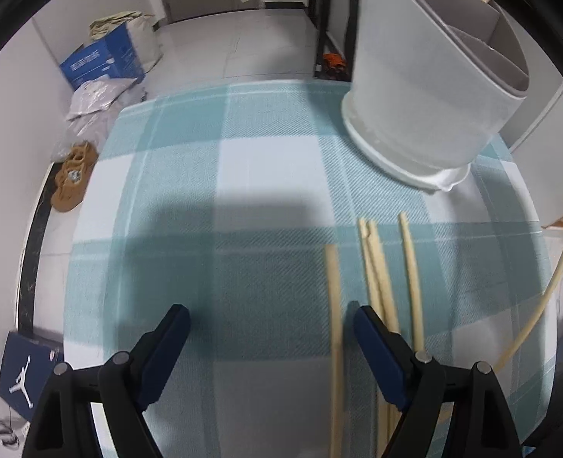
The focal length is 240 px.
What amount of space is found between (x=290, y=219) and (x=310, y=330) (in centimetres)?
6.1

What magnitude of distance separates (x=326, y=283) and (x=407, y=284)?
0.161 ft

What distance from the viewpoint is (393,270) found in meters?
0.12

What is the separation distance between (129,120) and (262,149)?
0.465ft

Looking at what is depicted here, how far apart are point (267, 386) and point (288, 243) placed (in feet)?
0.25

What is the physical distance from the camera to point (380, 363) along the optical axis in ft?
0.25

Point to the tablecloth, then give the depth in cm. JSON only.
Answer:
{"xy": [272, 186], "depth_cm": 14.4}

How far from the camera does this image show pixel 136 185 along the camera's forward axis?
14.4cm

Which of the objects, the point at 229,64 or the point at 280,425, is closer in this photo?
the point at 280,425

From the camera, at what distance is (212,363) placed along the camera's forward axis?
0.10 metres

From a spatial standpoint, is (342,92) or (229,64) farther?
(229,64)

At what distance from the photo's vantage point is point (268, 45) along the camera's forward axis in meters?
1.01

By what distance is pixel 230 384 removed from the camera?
9.8cm

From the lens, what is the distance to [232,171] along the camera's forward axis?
148mm

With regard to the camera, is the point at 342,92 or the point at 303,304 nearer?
the point at 303,304

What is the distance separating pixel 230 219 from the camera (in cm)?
13.4

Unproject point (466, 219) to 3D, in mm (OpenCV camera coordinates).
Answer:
(141, -11, 140)

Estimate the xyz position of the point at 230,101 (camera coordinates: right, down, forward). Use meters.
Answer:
(-0.042, -0.110, 0.178)
